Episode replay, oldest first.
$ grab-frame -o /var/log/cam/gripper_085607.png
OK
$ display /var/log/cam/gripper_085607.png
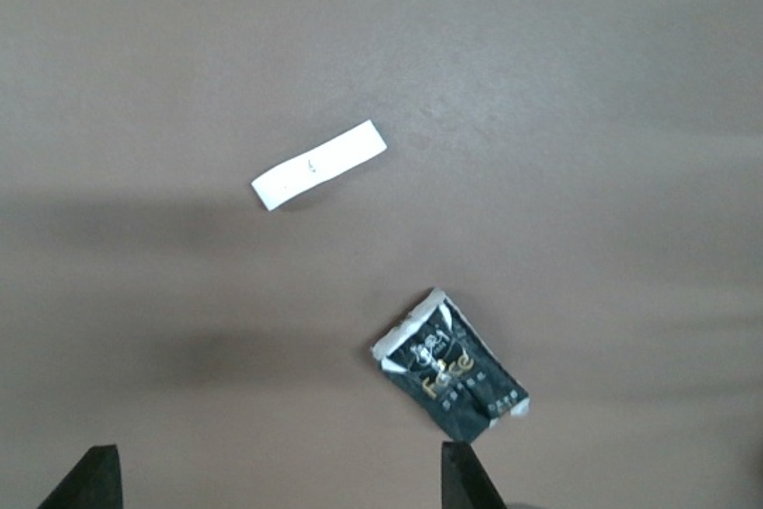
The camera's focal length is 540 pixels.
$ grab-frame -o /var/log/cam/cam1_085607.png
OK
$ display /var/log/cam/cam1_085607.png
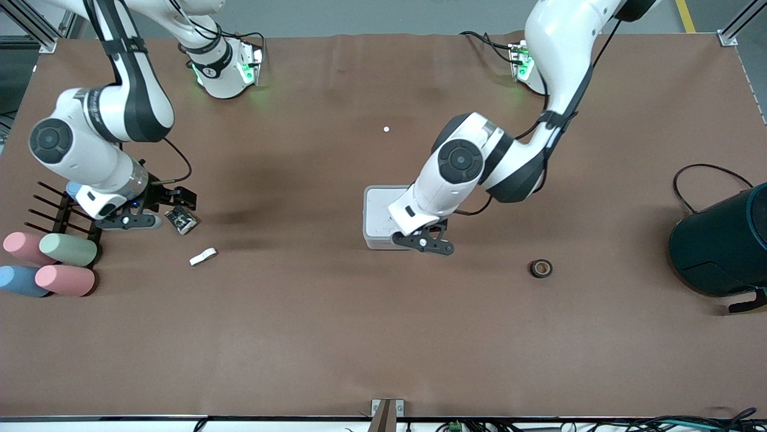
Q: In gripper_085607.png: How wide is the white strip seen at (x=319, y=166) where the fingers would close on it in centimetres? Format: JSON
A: {"result_cm": 1.9}
